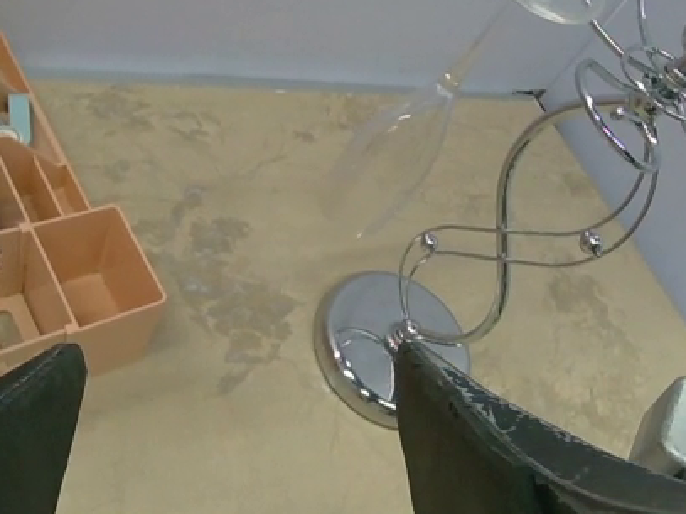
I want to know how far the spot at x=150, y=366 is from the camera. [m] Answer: about 0.489 m
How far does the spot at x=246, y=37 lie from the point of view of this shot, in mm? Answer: about 693 mm
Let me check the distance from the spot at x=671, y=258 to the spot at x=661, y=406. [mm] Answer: about 678 mm
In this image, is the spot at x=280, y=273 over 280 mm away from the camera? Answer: yes
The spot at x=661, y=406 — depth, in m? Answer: about 0.240 m
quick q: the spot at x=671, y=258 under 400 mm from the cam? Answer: no
